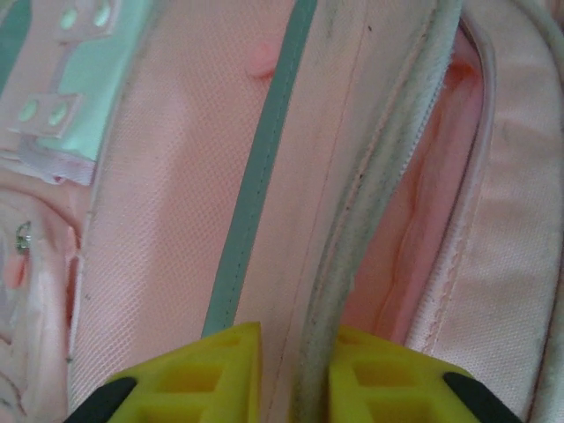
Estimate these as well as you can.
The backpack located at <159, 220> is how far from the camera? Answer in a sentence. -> It's 13.2 cm away.
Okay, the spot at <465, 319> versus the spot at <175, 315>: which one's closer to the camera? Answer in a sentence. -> The spot at <465, 319> is closest.
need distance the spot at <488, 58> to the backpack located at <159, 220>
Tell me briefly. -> 12.7 cm
